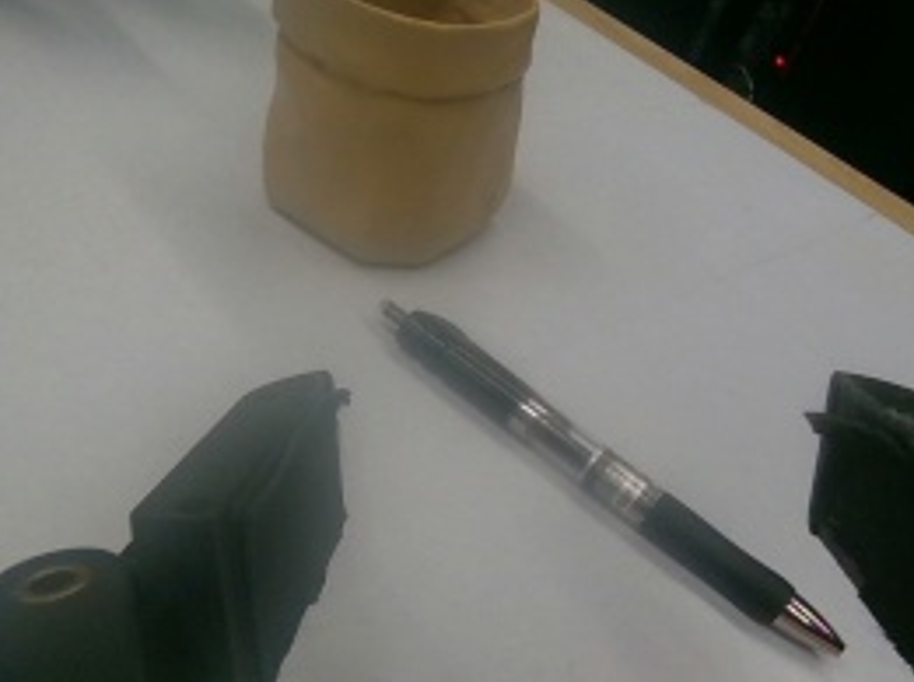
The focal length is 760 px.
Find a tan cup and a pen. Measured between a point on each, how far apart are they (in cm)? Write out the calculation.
Tan cup: at (390, 120), depth ~ 20.7 cm
Pen: at (656, 515), depth ~ 18.8 cm
Gap across the image ~ 12.5 cm
Depth gap = 20.7 - 18.8 = 1.9 cm
Distance = sqrt(gap across the image**2 + depth gap**2) = sqrt(12.5**2 + 1.9**2) = 12.6 cm
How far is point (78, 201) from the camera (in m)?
0.226
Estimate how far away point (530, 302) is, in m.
0.253
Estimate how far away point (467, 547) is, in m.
0.177
